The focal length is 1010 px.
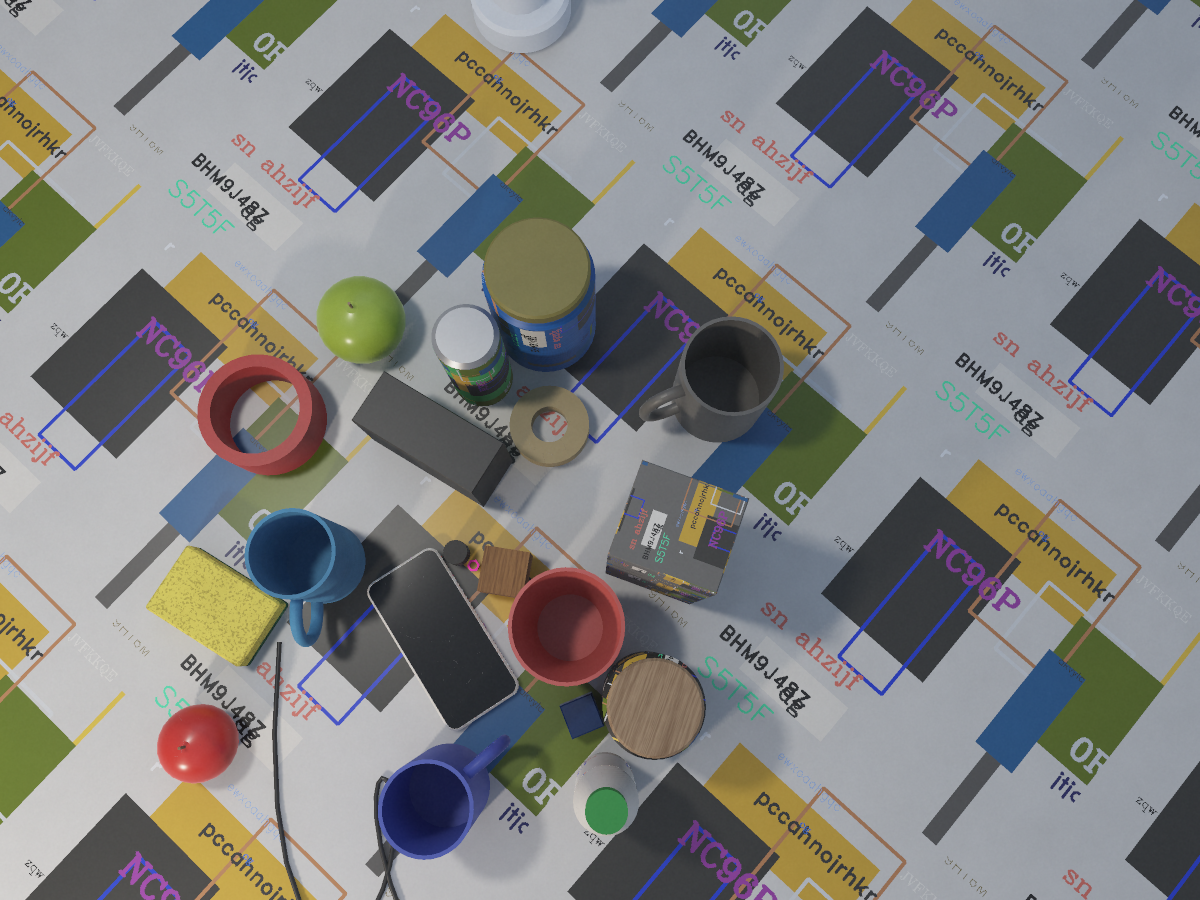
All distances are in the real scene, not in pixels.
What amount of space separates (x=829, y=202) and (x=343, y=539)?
21.07 inches

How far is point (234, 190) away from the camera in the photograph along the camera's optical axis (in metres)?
0.945

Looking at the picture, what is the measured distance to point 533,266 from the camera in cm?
77.4

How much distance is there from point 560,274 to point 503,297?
1.85 inches

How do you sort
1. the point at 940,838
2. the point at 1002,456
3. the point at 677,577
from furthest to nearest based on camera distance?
the point at 1002,456
the point at 940,838
the point at 677,577

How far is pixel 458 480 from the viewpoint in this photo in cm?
80.8

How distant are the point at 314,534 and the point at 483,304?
0.837ft

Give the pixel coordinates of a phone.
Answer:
(442, 639)

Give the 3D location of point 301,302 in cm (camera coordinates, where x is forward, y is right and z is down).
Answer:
(92.5, -27.3, -13.5)

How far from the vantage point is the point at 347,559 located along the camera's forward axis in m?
0.819

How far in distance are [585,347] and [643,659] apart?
29.8cm

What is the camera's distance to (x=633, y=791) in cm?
74.2

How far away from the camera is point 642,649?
0.868 m

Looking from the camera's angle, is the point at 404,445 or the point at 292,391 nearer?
the point at 404,445

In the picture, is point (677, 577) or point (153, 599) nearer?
point (677, 577)

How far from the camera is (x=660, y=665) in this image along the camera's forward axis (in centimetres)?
72.1

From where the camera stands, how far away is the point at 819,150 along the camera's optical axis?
0.953 meters

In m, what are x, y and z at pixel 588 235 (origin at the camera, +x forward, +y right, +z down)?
(0.937, -0.011, -0.199)

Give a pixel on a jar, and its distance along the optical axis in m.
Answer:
(541,293), 0.770 m
